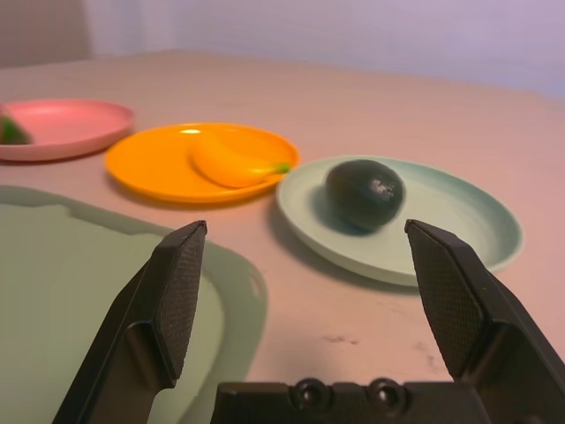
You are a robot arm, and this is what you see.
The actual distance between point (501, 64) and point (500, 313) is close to 35.1 inches.
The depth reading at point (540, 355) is 2.7 inches.
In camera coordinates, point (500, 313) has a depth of 3.0 inches.
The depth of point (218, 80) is 27.6 inches.
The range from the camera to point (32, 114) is 17.7 inches.
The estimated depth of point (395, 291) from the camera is 9.4 inches.
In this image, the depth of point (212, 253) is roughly 10.2 inches.
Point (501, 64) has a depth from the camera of 30.1 inches.
